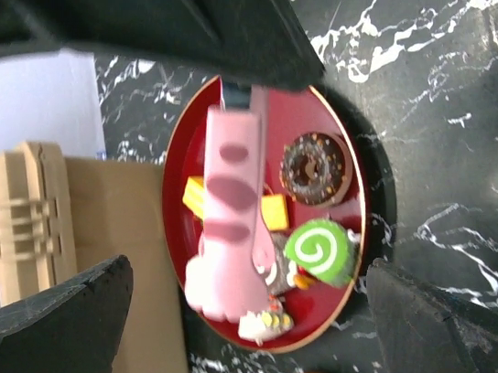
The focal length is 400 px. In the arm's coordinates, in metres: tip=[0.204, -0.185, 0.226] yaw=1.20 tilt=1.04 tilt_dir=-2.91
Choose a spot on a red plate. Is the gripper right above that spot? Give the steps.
Red plate: at (300, 114)
Going straight down, the gripper lands at: (444, 225)
Error right in the picture ≈ -0.137 m
Error up in the picture ≈ 0.099 m
Picture right, in the arm's axes = (cos(yaw), sin(yaw)) = (cos(1.20), sin(1.20)) = (0.362, 0.932)
Picture up, in the arm's axes = (-sin(yaw), cos(yaw)) = (-0.932, 0.362)
Move = error right · picture right + error up · picture up = -0.137 · (0.362, 0.932) + 0.099 · (-0.932, 0.362) = (-0.142, -0.092) m
Goal = tip + move = (0.204, -0.185) + (-0.142, -0.092) = (0.062, -0.277) m
Length of the move = √((-0.142)² + (-0.092)²) = 0.169 m
Lined up (within 0.02 m)? 0.169 ≥ 0.02, so no
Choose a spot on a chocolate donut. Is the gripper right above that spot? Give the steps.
Chocolate donut: at (317, 165)
Going straight down, the gripper lands at: (444, 225)
Error right in the picture ≈ -0.100 m
Error up in the picture ≈ 0.048 m
Picture right, in the arm's axes = (cos(yaw), sin(yaw)) = (cos(1.20), sin(1.20)) = (0.362, 0.932)
Picture up, in the arm's axes = (-sin(yaw), cos(yaw)) = (-0.932, 0.362)
Move = error right · picture right + error up · picture up = -0.100 · (0.362, 0.932) + 0.048 · (-0.932, 0.362) = (-0.081, -0.076) m
Goal = tip + move = (0.204, -0.185) + (-0.081, -0.076) = (0.123, -0.261) m
Length of the move = √((-0.081)² + (-0.076)²) = 0.111 m
Lined up (within 0.02 m)? 0.111 ≥ 0.02, so no
